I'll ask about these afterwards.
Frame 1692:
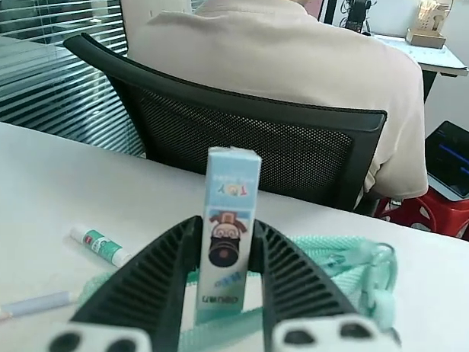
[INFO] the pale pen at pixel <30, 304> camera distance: 316 mm.
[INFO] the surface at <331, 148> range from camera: 421 mm.
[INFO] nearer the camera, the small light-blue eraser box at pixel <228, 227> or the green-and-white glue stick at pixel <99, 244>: The small light-blue eraser box.
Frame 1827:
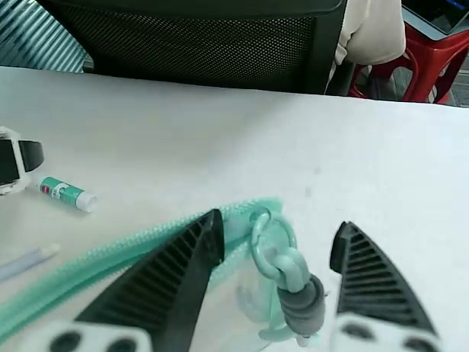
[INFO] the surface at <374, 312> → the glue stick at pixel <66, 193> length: 315 mm.
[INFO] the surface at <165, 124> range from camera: 391 mm.
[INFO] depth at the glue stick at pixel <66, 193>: 331 mm.
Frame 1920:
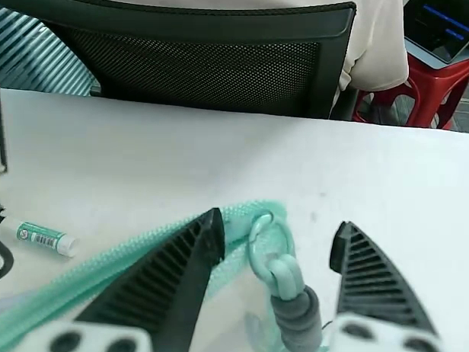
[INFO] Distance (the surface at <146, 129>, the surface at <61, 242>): 122 mm.
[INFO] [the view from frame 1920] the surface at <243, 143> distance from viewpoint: 322 mm.
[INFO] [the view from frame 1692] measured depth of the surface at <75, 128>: 1077 mm.
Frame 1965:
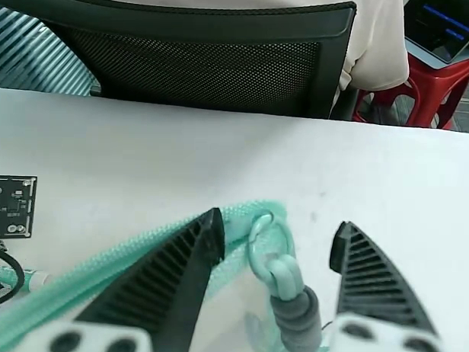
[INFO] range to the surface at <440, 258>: 276 mm.
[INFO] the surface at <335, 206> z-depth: 295 mm.
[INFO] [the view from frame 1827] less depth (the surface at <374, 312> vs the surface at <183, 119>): The surface at <374, 312>.
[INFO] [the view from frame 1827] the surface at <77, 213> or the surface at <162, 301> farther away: The surface at <77, 213>.
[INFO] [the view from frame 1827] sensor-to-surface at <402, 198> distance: 351 mm.
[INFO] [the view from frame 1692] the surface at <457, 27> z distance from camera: 1808 mm.
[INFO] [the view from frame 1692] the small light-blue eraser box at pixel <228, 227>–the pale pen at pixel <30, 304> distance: 283 mm.
